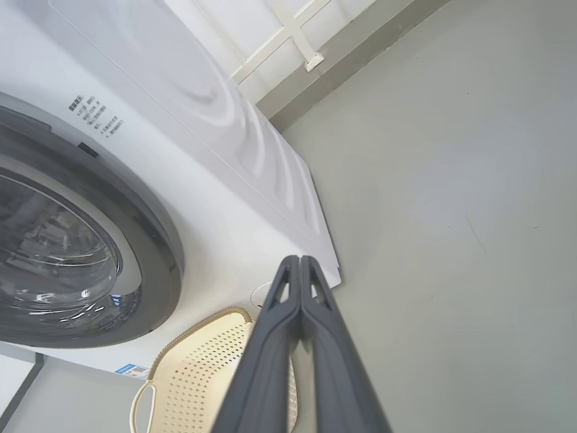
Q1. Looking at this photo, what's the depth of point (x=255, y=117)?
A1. 25.5 in.

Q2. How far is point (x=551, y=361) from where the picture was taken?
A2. Somewhere near 12.2 in.

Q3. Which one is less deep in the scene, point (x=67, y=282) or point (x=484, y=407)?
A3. Point (x=484, y=407) is closest.

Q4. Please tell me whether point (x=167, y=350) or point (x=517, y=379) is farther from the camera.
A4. That's point (x=167, y=350).

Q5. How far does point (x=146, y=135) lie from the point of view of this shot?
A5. Estimated at 12.3 in.

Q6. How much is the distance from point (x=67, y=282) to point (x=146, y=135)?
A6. Looks like 14.1 in.

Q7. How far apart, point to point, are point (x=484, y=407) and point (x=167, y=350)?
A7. ~20.9 in

